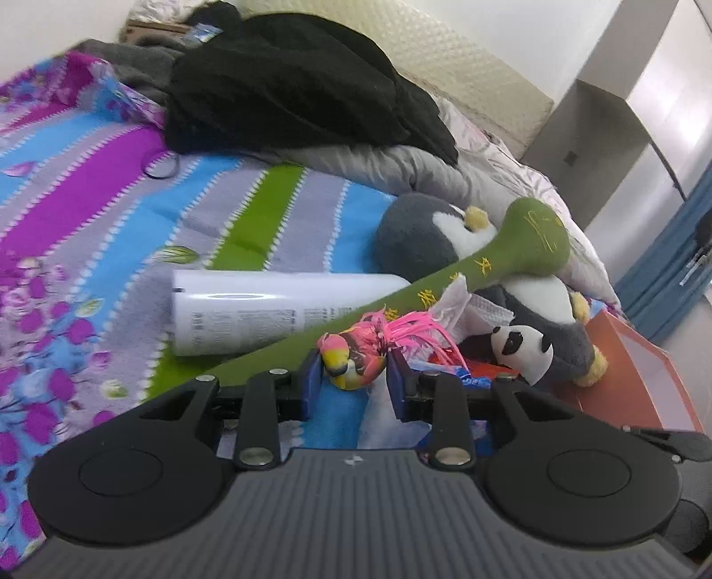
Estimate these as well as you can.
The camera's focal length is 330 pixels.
distance from the small pink-and-yellow tasselled toy seen at (356, 354) to the grey penguin plush seen at (423, 241)? (in inches) Leave out the unit.
Answer: 7.7
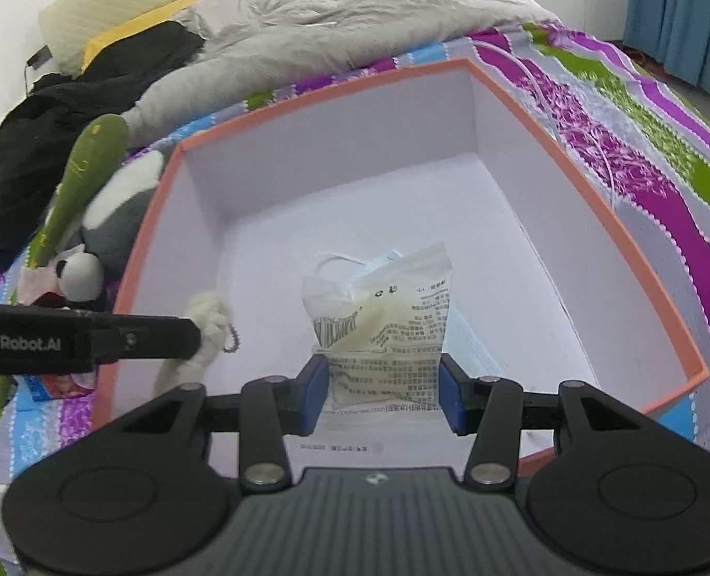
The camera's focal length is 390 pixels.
distance from pixel (590, 114) to the grey duvet seen at (347, 7)? (in inches) Leave out the unit.
Answer: 22.4
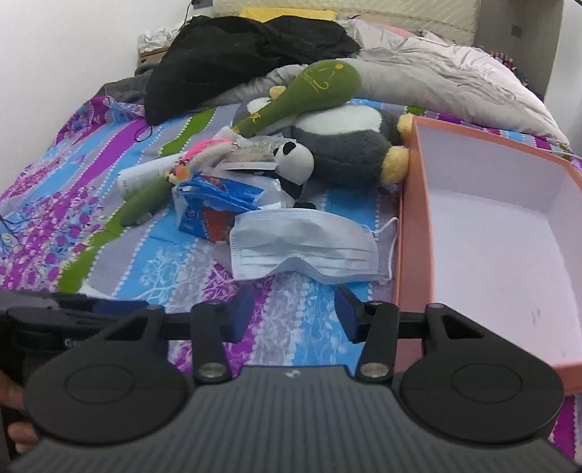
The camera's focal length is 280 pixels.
distance from the grey penguin plush seen at (349, 147) to the small panda plush seen at (292, 164)? (in inches) Leave out the unit.
Answer: 3.0
